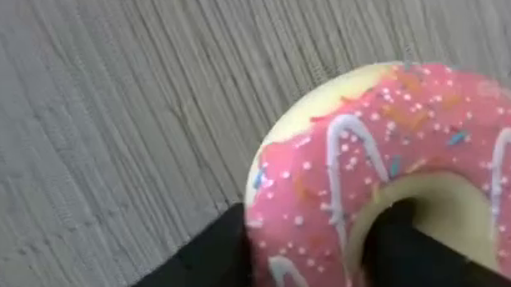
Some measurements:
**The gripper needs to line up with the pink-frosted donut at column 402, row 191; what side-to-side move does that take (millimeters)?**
right: 19 mm

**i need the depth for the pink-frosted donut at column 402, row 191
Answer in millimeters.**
93 mm

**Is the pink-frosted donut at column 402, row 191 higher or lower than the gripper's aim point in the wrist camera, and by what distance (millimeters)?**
up: 16 mm

